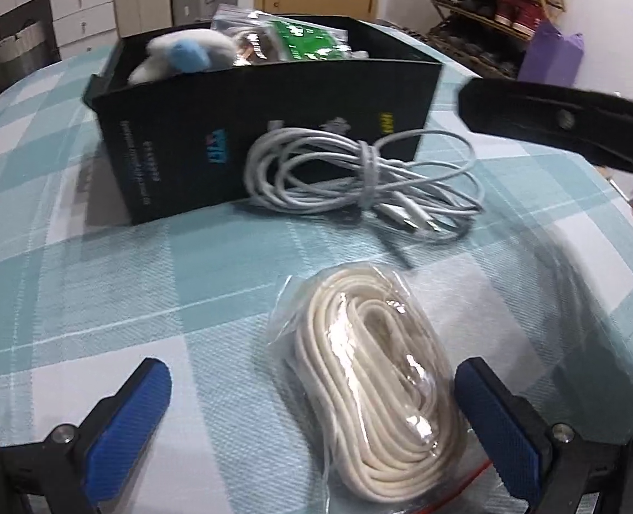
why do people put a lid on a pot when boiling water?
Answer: it traps the heat so the water boils faster.
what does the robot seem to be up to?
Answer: it looks like it's about to pick up the bagged cord, maybe to put it in the box.
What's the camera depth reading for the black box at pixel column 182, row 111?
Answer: The black box at pixel column 182, row 111 sits about 4.9 inches away.
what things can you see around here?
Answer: there's a black box with some items in it, a coiled grey cable, a bagged bundle of cream cord, a checkered tablecloth, and some drawers and a shoe rack in the background.
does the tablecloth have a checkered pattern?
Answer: yes, it does
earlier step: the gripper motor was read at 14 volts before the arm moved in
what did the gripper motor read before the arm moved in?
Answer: 14 volts
